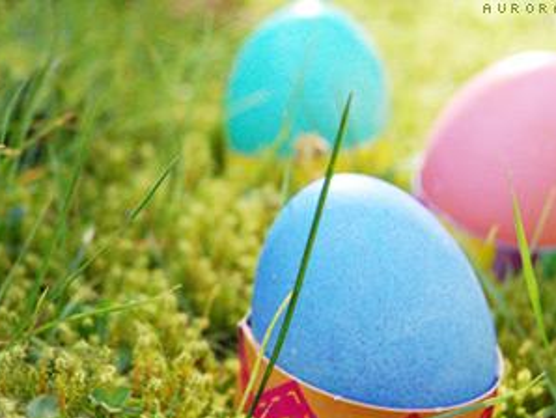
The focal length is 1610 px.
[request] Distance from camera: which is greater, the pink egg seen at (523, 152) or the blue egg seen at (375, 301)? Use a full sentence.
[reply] Looking at the pink egg seen at (523, 152) and the blue egg seen at (375, 301), the one further back is the pink egg.
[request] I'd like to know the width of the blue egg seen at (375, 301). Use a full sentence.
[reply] The width of the blue egg seen at (375, 301) is 0.049 m.
